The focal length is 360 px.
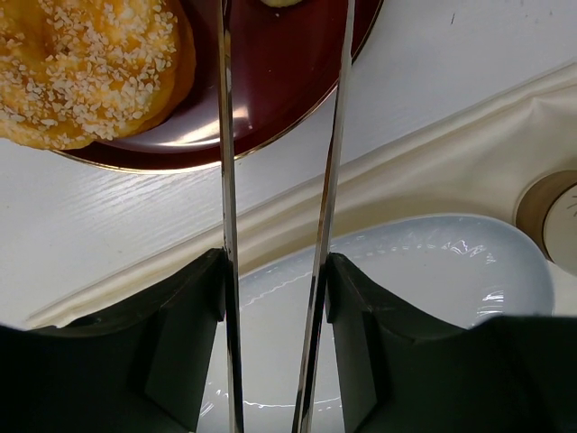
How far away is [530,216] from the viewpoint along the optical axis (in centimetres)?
25.5

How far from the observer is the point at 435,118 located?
10.00 inches

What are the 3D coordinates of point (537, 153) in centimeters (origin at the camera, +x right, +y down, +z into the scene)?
(18.4, -4.9, 25.8)

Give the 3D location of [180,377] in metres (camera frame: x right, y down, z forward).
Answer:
(-0.029, 0.043, 0.096)

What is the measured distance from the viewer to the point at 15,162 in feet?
0.825

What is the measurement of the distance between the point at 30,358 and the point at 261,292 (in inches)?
9.05

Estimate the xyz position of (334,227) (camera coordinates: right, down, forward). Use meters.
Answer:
(0.034, 0.006, 0.266)

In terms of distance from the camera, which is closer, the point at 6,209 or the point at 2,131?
the point at 2,131

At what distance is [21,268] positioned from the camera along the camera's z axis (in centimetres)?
27.6

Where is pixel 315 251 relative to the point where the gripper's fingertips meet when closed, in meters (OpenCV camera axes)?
(0.025, 0.006, 0.107)

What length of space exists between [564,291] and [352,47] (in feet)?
0.871

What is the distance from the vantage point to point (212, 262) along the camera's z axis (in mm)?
131

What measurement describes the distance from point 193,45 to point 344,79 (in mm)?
97

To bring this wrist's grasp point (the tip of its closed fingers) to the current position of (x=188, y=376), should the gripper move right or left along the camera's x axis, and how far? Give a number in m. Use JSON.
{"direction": "left", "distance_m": 0.023}

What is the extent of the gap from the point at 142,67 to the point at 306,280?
181mm

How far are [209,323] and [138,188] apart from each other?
16.7 cm

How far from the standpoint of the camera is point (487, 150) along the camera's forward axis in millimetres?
253

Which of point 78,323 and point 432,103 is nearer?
point 78,323

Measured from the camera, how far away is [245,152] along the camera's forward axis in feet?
0.766

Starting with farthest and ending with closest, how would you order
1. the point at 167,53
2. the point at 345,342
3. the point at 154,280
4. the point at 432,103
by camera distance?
1. the point at 154,280
2. the point at 432,103
3. the point at 167,53
4. the point at 345,342

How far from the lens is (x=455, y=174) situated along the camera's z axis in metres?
0.260

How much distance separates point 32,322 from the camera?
0.286 meters

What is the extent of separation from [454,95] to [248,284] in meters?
0.201

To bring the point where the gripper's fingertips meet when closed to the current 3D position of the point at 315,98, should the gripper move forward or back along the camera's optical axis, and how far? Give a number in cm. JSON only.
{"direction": "forward", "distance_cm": 7.7}

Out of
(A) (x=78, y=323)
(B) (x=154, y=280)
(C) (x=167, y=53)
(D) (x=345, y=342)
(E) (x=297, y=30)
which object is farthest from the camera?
(B) (x=154, y=280)

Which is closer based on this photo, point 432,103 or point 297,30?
point 297,30

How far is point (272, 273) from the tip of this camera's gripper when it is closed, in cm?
11.3
